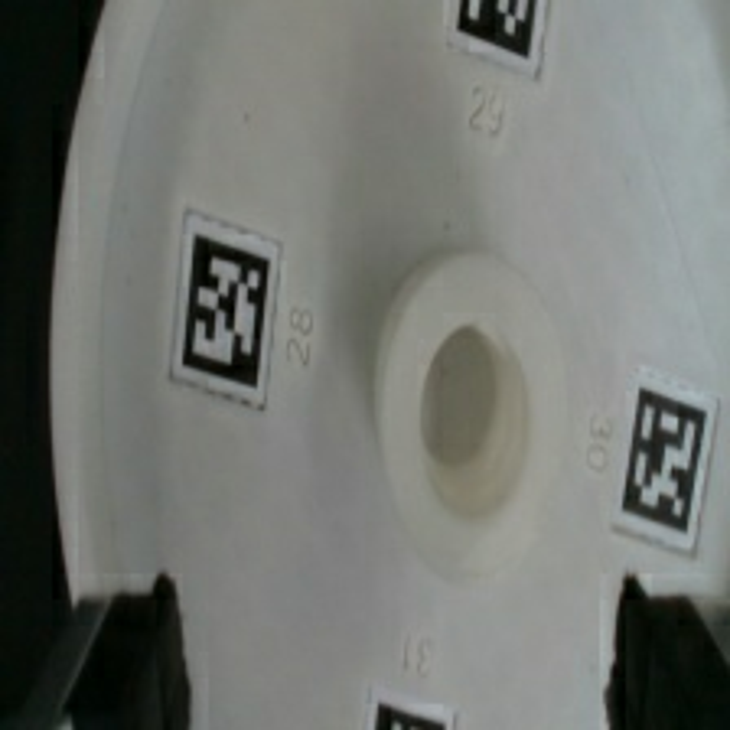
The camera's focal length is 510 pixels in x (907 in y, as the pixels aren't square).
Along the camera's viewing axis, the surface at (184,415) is 140 millimeters out.
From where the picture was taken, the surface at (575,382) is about 146 millimeters away.
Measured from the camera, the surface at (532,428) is 118 millimeters away.
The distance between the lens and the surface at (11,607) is 146 millimeters.
